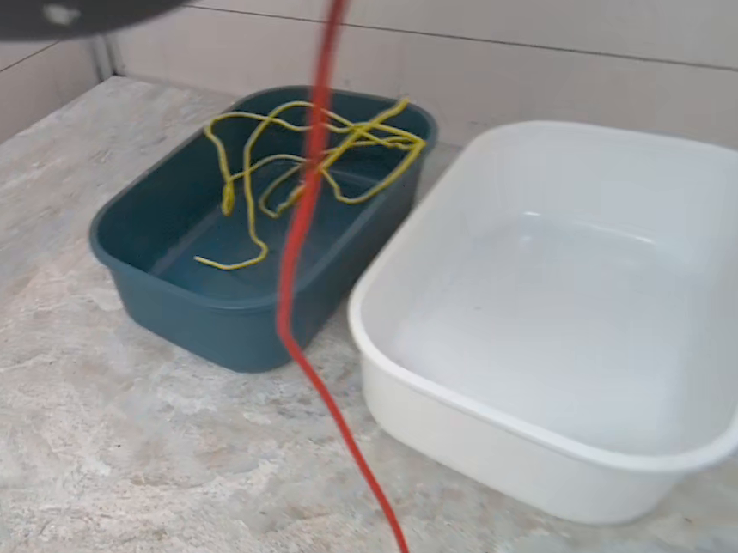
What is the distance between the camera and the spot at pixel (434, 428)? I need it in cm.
about 29.1cm

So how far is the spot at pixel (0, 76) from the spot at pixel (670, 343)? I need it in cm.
about 68.4cm

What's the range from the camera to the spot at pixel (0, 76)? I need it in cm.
about 61.8cm

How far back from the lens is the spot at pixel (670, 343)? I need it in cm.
about 39.0cm

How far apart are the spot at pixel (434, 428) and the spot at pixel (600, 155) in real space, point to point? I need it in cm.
about 23.1cm

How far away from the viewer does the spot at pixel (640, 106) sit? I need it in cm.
about 52.3cm

